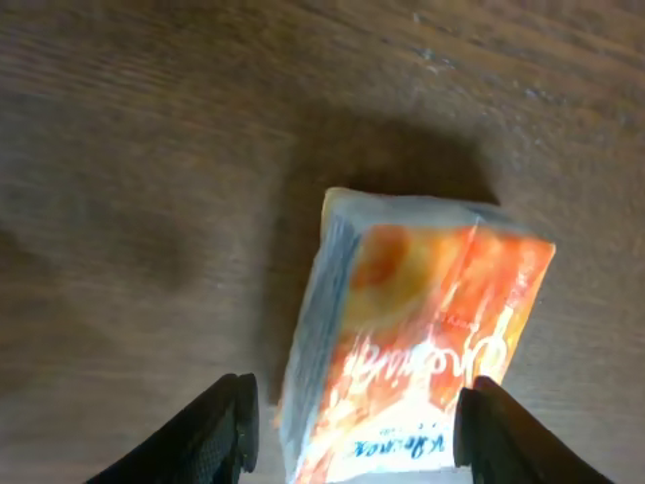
Q: which is nearer, the point at (251, 389) or the point at (616, 278)
A: Looks like the point at (251, 389).
Q: What is the distance between the camera and the small orange carton near (429, 335)?
A: 9.6cm, roughly.
Q: How far from the small orange carton near (429, 335) is the point at (570, 32)?
A: Estimated: 8.1cm.
Q: Guess how far the point at (348, 200) is from the lens.
A: Roughly 10.1cm.
